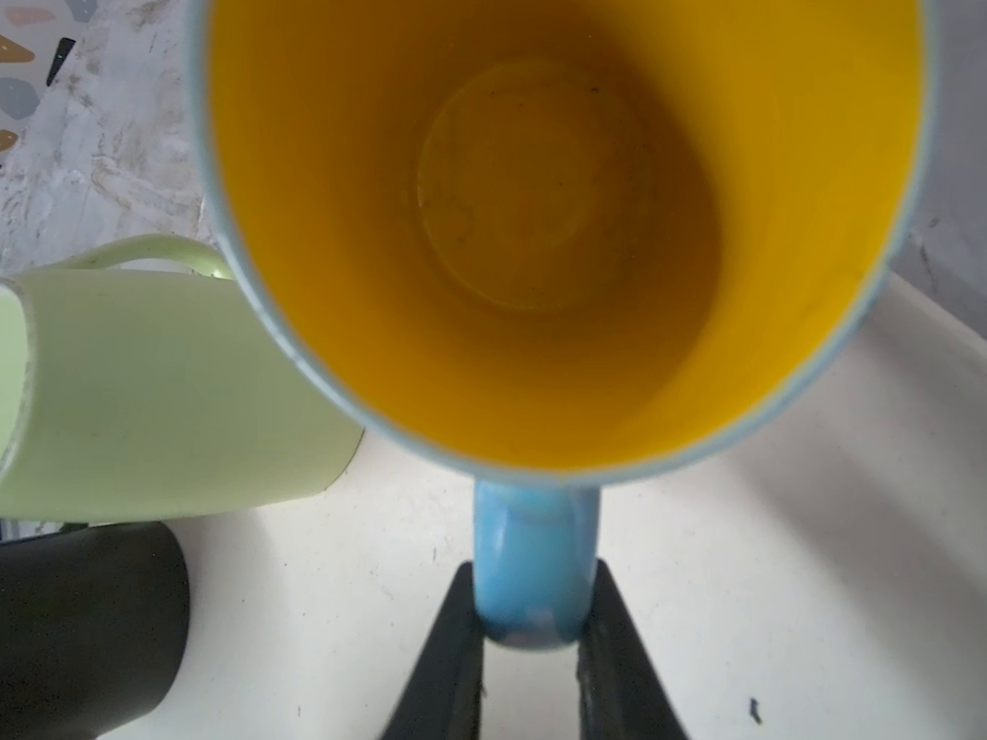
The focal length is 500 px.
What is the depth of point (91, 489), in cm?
13.6
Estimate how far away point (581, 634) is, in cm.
7.8
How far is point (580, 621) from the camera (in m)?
0.078
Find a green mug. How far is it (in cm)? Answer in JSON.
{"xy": [123, 402], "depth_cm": 13.3}
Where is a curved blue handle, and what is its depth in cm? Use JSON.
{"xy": [535, 526], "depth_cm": 7.7}
